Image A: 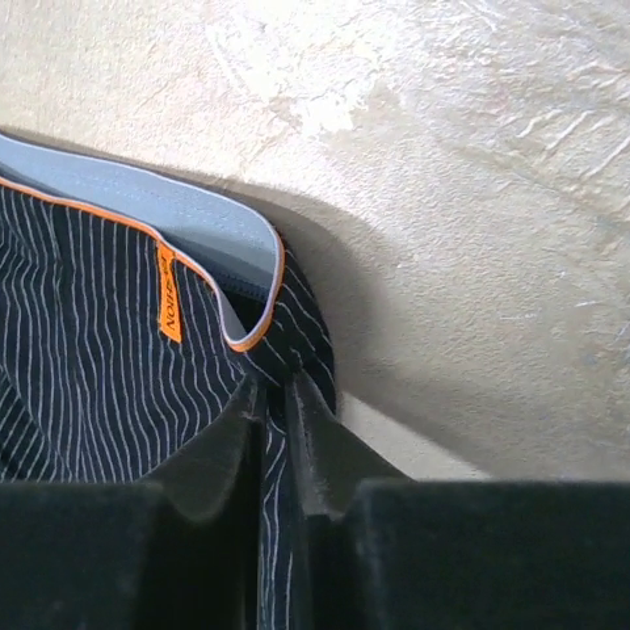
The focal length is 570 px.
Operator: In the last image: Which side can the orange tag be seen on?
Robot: Left
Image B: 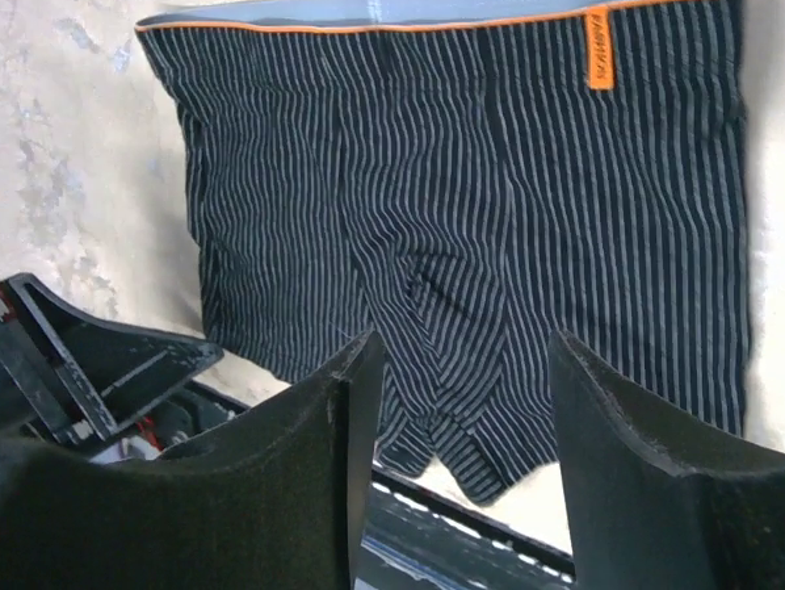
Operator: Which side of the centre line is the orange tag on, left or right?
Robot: Right
